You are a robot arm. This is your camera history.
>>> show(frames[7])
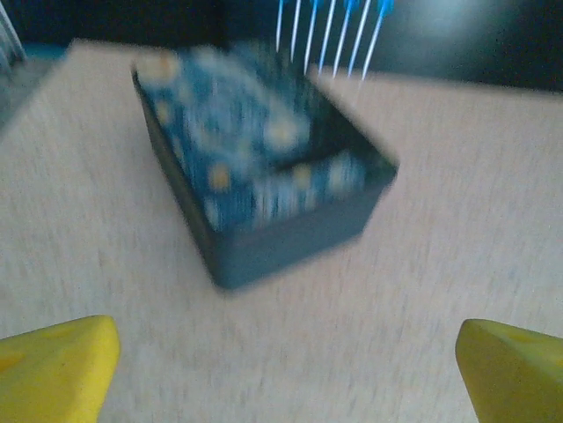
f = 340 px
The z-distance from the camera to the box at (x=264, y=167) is 202mm.
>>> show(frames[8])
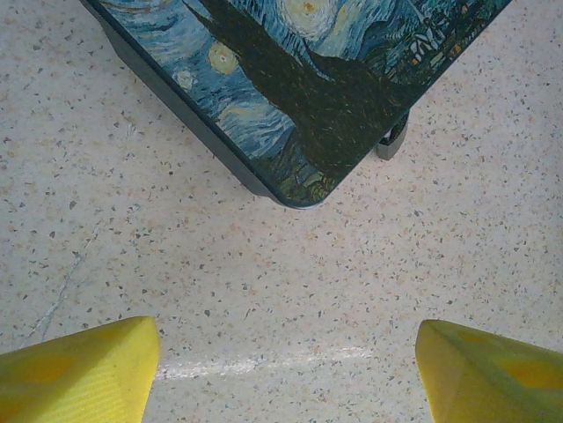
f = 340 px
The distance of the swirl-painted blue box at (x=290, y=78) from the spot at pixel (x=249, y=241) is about 107mm.
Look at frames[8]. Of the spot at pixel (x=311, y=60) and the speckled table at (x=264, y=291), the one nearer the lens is the spot at pixel (x=311, y=60).
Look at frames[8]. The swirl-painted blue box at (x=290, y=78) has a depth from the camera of 134mm.
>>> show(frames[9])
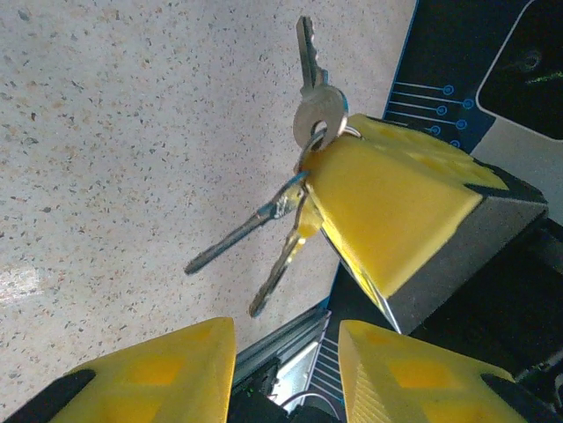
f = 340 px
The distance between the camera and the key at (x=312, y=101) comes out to 83mm.
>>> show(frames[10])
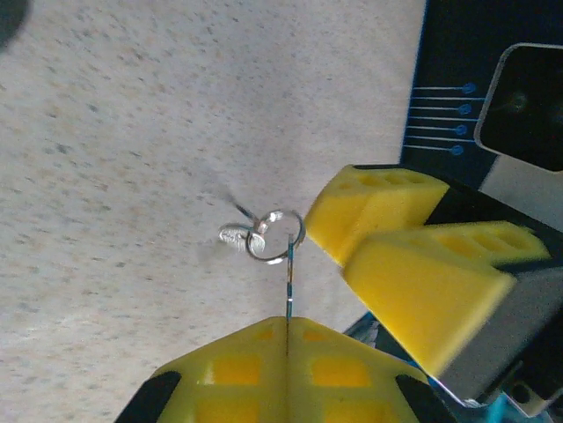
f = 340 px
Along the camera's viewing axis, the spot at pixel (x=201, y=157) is 242mm out.
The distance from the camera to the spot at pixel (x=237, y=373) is 71mm.
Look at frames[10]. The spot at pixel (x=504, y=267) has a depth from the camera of 86mm.
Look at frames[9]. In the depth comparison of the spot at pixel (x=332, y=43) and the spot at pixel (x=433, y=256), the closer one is the spot at pixel (x=433, y=256).
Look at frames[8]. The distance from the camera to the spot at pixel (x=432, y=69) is 151mm.
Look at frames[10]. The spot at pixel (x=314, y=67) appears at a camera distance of 341mm.
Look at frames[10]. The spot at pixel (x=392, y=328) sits 91mm from the camera.
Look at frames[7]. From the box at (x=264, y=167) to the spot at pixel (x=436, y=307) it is 157mm.
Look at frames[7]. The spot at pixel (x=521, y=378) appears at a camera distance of 70mm.
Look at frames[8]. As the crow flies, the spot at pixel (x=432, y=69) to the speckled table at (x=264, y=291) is 152mm.
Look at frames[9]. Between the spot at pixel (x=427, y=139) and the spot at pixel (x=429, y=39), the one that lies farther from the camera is the spot at pixel (x=429, y=39).
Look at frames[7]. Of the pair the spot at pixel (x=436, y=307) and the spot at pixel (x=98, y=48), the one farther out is the spot at pixel (x=98, y=48).
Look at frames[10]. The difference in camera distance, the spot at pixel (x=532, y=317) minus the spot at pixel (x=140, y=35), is -93mm.
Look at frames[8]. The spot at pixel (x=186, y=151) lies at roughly 197mm from the camera.
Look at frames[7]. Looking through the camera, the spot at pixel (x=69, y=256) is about 236mm away.
